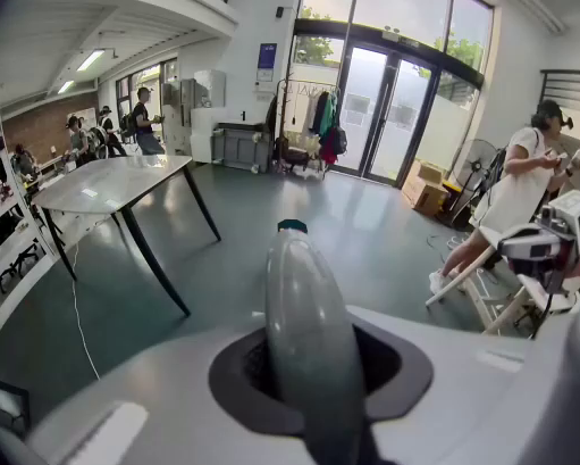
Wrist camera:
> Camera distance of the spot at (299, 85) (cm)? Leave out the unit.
229.7
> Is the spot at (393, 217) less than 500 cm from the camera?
yes
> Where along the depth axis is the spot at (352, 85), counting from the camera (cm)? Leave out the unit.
220.7
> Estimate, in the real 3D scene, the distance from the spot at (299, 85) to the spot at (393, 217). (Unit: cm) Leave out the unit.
258.1
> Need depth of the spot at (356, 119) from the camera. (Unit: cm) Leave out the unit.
252.6
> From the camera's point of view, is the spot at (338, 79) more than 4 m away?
no
